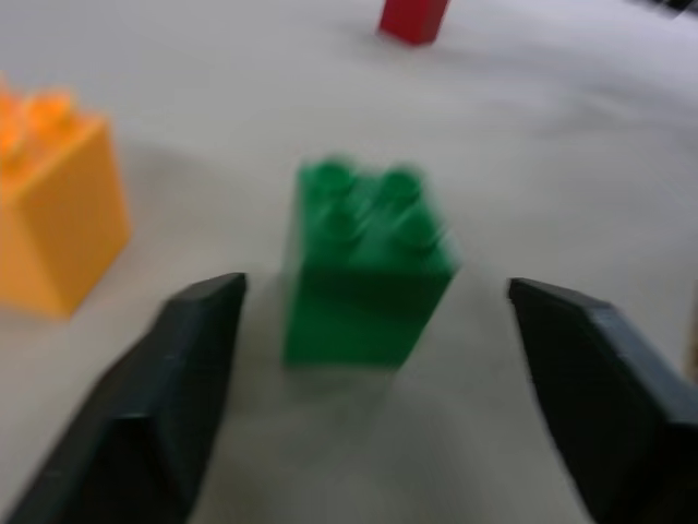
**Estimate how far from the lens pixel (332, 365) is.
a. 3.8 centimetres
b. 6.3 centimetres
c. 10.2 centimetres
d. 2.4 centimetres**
c

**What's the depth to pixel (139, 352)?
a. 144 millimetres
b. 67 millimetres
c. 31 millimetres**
b

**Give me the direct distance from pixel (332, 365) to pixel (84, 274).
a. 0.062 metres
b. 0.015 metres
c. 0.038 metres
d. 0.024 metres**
a

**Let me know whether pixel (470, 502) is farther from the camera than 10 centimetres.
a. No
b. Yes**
a

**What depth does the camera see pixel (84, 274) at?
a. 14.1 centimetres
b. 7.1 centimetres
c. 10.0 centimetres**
c

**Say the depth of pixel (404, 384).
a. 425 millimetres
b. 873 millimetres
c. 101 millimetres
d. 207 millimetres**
c

